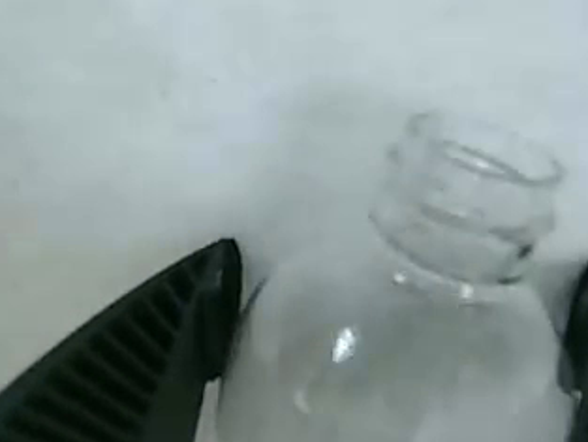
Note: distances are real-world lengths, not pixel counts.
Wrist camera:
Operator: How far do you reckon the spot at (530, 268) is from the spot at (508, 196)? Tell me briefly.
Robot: That's roughly 1.1cm.
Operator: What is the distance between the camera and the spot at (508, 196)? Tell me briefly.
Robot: 11.5cm, roughly.
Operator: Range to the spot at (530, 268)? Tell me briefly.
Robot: The camera is 11.7cm from the spot at (530, 268).
